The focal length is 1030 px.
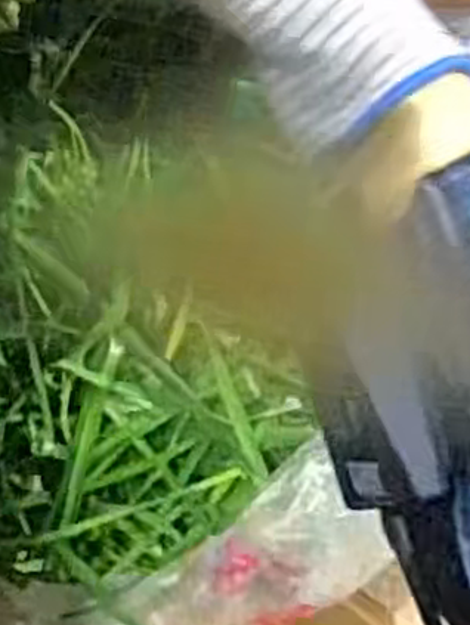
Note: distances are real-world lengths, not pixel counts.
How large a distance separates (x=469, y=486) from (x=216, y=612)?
31.3cm

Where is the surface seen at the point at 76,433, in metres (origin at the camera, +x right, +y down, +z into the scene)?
(-0.087, 0.065, 0.591)

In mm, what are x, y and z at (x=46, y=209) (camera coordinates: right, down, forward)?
(-109, -61, 605)

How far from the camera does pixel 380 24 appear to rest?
12.34 inches

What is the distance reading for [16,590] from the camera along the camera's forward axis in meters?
0.58

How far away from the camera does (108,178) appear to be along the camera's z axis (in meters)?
0.61

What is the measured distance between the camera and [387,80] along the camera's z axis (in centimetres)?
31.3

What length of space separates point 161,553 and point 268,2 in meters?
0.37

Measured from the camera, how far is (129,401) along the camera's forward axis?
585 mm

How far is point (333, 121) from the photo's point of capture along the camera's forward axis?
0.33 metres

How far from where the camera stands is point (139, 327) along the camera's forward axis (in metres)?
0.57

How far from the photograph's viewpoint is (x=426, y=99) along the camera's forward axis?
308 millimetres

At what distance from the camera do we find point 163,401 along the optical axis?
57.7 cm

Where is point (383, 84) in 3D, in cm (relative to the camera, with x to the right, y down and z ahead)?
(4.6, -7.1, 31.3)
